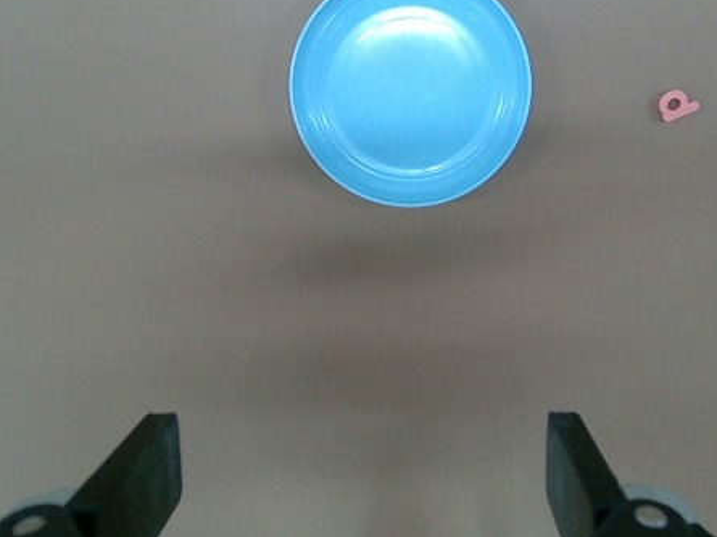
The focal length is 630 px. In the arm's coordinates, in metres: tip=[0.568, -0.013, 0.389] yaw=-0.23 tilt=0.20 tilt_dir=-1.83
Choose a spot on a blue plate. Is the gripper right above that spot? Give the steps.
Blue plate: at (411, 76)
Where the gripper would land: (393, 132)
Offset right in the picture ≈ 0.017 m
Offset up in the picture ≈ 0.047 m
Picture right, in the arm's axes = (cos(yaw), sin(yaw)) = (cos(-0.23), sin(-0.23)) = (0.974, -0.228)
Picture up, in the arm's axes = (-sin(yaw), cos(yaw)) = (0.228, 0.974)
Move = offset right × picture right + offset up × picture up = 0.017 × (0.974, -0.228) + 0.047 × (0.228, 0.974) = (0.027, 0.042) m
Goal = tip + move = (0.568, -0.013) + (0.027, 0.042) = (0.595, 0.029) m
Distance to move = √(0.027² + 0.042²) = 0.050 m
Lined up (within 0.02 m)? 0.050 ≥ 0.02, so no
